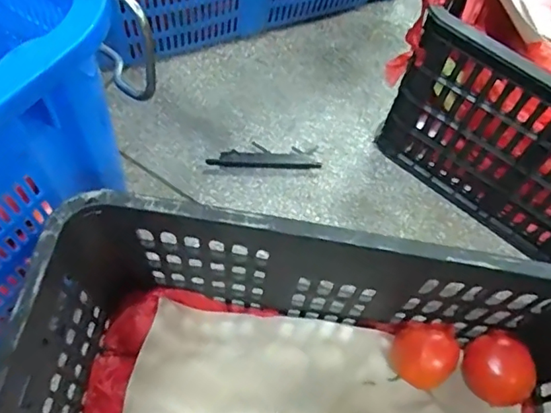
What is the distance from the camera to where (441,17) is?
0.57m

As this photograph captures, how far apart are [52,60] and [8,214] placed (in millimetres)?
151

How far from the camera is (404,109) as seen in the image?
71.4cm

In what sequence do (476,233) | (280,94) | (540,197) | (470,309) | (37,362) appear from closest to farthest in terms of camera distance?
(37,362) → (470,309) → (540,197) → (476,233) → (280,94)

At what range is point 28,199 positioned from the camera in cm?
46.2

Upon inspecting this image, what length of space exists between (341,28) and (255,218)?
23.39 inches

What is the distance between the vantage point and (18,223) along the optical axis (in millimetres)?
471

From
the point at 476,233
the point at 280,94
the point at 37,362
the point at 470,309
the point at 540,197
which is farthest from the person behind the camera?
the point at 280,94

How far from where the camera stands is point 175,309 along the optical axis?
60.0 cm

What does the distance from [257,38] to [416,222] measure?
1.370 ft

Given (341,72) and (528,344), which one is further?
(341,72)

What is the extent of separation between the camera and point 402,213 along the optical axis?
74.3cm

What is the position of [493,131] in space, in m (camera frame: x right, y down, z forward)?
(0.263, -0.091, 0.641)

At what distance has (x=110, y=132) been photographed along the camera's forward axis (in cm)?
53.7

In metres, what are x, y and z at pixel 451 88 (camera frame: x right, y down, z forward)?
(0.212, -0.142, 0.637)

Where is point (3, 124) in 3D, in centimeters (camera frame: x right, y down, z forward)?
(-18.5, -5.6, 36.1)

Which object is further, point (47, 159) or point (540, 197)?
point (540, 197)

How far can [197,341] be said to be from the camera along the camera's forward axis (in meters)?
0.58

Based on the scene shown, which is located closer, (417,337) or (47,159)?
(47,159)

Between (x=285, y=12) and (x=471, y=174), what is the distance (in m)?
0.40

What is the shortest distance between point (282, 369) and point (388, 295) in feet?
0.48

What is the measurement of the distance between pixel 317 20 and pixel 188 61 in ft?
0.79

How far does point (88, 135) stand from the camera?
0.49 m
